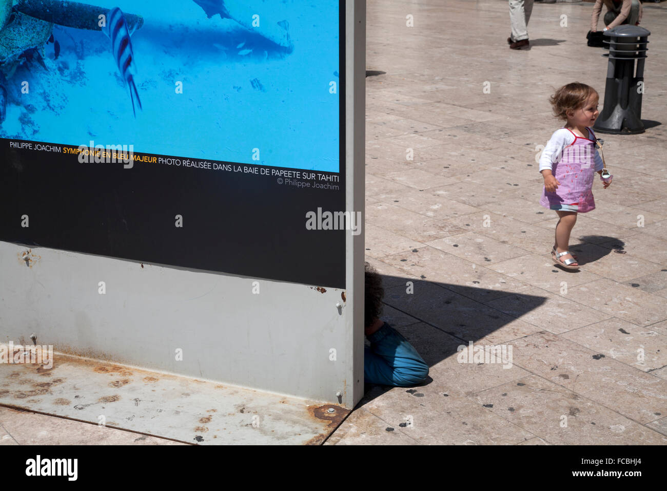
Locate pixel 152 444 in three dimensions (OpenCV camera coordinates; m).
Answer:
(-0.88, 0.96, 3.58)

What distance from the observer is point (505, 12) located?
23.2 metres

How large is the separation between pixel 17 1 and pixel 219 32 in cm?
128

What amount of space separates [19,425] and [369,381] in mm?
1833

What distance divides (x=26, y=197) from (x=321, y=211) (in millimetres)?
1886

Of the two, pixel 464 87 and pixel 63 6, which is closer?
pixel 63 6

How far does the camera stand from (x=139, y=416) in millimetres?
3830

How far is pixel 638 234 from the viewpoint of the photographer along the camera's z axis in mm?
6180

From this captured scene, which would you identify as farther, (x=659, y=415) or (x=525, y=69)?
(x=525, y=69)

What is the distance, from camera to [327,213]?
3555 mm

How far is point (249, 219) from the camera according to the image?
12.3 feet

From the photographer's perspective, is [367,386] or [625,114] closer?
[367,386]

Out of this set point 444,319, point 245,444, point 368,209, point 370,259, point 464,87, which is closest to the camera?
point 245,444

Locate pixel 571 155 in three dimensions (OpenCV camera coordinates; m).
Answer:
(1.77, -0.67, 5.51)

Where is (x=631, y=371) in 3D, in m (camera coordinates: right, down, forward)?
(1.67, 0.70, 4.13)

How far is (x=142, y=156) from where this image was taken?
3912mm

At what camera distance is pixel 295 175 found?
357 centimetres

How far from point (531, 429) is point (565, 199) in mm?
2480

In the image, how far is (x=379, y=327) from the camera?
4.07 metres

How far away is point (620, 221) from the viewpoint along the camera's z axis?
6.50 meters

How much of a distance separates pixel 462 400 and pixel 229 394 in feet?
4.10

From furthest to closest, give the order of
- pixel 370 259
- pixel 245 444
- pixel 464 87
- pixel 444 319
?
pixel 464 87 > pixel 370 259 > pixel 444 319 > pixel 245 444

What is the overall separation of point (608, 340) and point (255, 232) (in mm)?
2275
